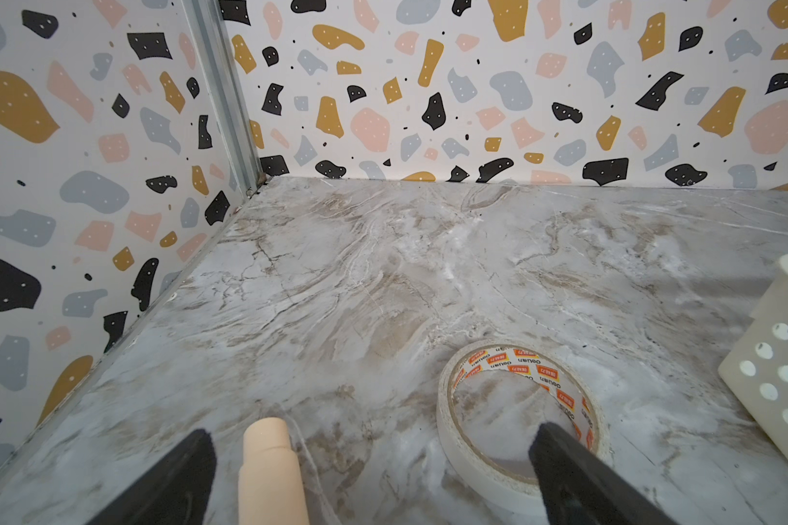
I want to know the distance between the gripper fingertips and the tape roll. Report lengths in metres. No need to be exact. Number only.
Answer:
0.11
